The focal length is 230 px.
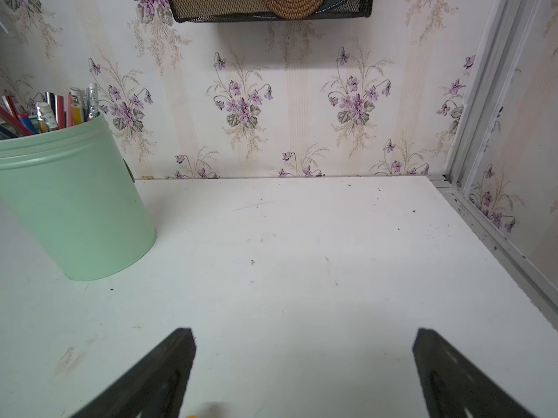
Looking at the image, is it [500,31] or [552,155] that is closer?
[552,155]

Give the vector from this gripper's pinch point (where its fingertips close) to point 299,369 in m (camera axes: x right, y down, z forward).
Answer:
(0.008, 0.074, 0.100)

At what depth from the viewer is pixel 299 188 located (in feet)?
1.417

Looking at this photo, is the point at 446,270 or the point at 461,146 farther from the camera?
the point at 461,146

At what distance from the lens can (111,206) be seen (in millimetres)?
279

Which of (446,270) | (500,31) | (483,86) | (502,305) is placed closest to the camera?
(502,305)

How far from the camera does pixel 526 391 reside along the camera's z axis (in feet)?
0.533

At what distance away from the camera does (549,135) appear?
0.289 m

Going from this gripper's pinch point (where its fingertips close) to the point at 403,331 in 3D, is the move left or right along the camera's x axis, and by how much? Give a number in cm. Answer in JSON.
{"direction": "right", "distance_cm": 10.6}

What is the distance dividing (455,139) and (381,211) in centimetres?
24.7

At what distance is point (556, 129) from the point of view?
0.919ft

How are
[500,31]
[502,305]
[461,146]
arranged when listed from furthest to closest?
[461,146], [500,31], [502,305]

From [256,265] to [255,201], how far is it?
0.469 feet

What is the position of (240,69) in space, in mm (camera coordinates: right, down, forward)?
(-68, -237, 433)

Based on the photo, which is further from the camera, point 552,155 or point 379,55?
point 379,55

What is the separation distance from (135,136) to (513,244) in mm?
723

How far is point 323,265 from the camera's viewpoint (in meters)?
0.281

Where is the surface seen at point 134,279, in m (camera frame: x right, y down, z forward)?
(-0.168, 0.077, 0.293)

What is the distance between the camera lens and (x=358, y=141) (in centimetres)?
46.8

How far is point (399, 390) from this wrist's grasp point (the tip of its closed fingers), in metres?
0.141

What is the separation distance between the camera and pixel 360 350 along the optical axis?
200mm

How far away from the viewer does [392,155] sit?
0.473 meters

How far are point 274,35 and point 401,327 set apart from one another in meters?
0.442

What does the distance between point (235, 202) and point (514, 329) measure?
377mm

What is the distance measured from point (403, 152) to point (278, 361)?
0.438 meters

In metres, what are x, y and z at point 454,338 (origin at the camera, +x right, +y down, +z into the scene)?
(0.159, 0.110, 0.198)

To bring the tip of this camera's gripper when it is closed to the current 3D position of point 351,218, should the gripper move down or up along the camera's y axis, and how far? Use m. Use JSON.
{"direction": "up", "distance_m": 0.037}
